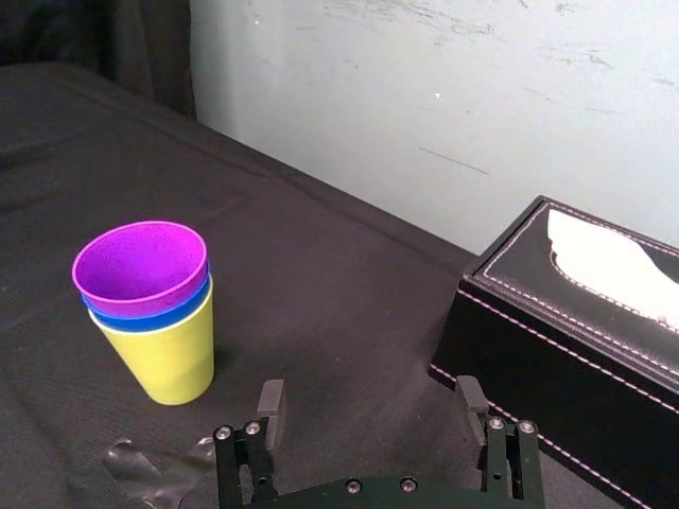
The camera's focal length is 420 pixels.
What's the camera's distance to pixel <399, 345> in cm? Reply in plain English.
It's roughly 31.5 cm from the lens.

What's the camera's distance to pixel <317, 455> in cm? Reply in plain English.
It's roughly 24.8 cm from the lens.

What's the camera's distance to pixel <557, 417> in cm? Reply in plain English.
It's roughly 23.7 cm from the lens.

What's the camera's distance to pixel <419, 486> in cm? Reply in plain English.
It's roughly 11.8 cm from the lens.

